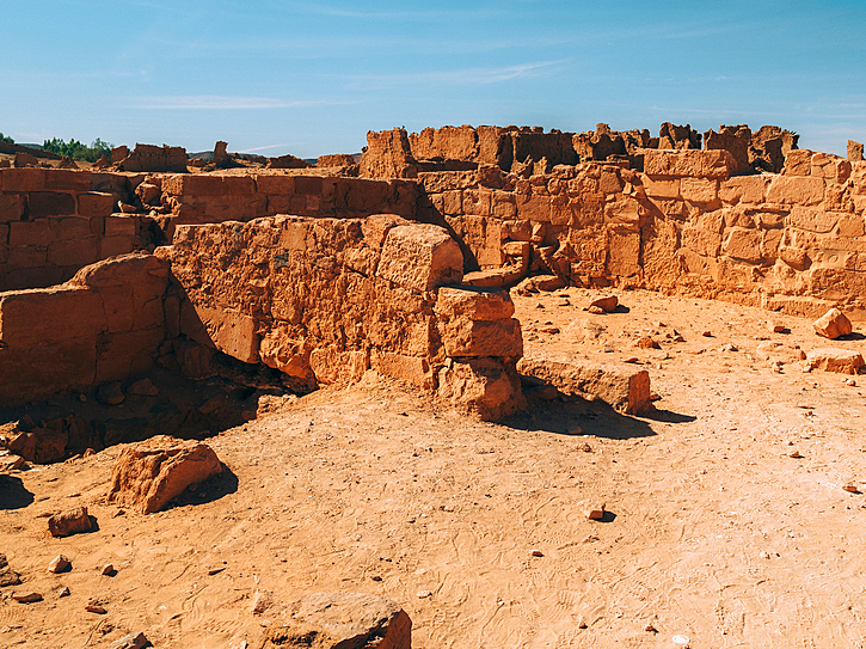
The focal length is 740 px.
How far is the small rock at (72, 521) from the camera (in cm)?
403.9
